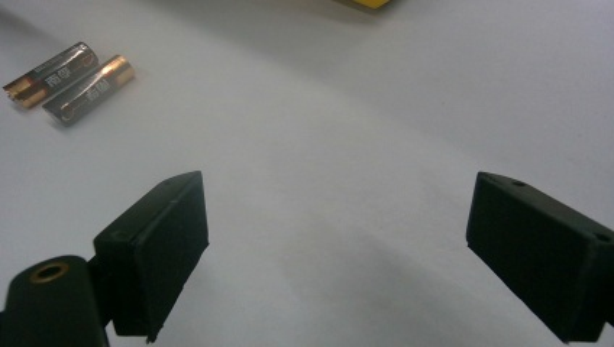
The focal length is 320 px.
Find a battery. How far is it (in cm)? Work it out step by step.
Location: (77, 100)
Edge pixels: (54, 117), (130, 64)
Size in pixels = sqrt((130 - 54)^2 + (117 - 64)^2) = 93 px
True size ≈ 4.8 cm
Depth = focal length * true size / size in pixels = 320 * 4.8 / 93 = 16.5 cm
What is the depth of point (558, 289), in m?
0.065
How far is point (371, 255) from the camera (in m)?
0.128
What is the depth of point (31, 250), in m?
0.130
